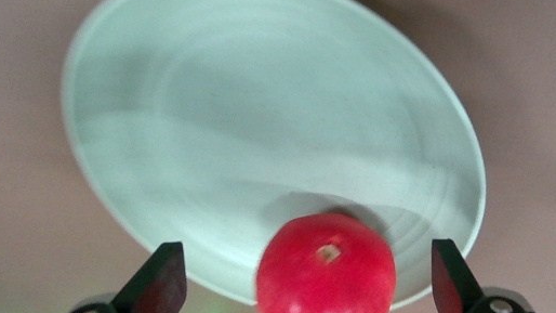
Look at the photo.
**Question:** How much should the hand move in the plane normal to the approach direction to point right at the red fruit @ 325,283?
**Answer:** Go 6 mm to the right and 27 mm down.

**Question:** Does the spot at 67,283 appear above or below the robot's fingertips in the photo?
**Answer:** The spot at 67,283 appears below the robot's fingertips in the photo.

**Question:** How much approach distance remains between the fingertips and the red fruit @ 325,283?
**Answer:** Roughly 23 mm ahead of the tips.

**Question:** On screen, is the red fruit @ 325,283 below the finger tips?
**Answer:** Yes.

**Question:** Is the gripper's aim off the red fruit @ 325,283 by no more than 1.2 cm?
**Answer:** no

